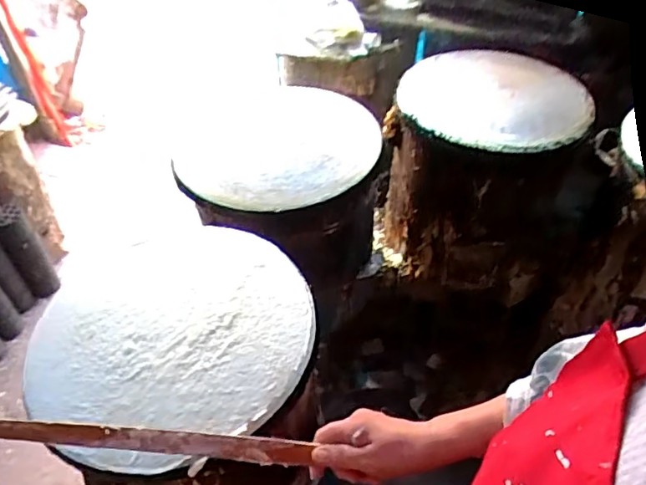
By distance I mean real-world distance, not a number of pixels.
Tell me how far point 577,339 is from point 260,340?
384 mm

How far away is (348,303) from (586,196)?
73.4 cm

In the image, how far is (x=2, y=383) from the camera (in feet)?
5.494

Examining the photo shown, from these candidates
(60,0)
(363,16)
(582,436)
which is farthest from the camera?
(60,0)

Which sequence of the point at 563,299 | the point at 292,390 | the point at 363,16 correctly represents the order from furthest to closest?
the point at 363,16, the point at 563,299, the point at 292,390

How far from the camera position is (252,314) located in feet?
2.434

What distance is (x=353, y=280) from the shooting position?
45.55 inches

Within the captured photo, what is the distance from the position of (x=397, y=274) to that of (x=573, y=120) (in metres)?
0.535

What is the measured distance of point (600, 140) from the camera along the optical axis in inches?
47.13

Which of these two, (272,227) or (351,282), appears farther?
(351,282)

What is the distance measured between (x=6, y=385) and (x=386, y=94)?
1.474 m

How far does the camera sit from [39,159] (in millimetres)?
2367

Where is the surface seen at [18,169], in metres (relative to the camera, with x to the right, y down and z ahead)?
(-0.937, -0.225, 1.662)

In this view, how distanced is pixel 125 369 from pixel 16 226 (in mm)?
1259

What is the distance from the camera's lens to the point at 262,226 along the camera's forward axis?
3.052 ft

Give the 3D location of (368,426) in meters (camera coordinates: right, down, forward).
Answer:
(0.044, 0.180, 0.527)

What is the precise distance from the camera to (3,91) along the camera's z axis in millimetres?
1536

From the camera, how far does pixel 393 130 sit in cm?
122.0

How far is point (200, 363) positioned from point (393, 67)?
3.793ft

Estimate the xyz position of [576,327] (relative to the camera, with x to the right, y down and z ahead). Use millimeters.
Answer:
(611, 205, 1302)

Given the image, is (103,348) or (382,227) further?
(382,227)

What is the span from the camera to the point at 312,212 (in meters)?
0.939

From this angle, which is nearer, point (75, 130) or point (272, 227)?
point (272, 227)
